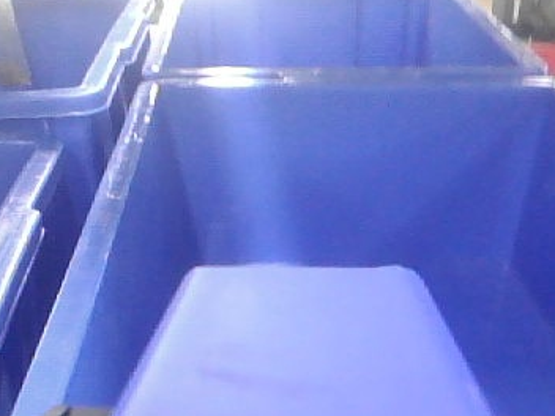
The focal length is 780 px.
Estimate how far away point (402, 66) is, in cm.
102.7
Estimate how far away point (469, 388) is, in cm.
9.2
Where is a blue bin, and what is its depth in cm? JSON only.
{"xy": [262, 19], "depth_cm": 102.3}
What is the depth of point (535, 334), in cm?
62.7
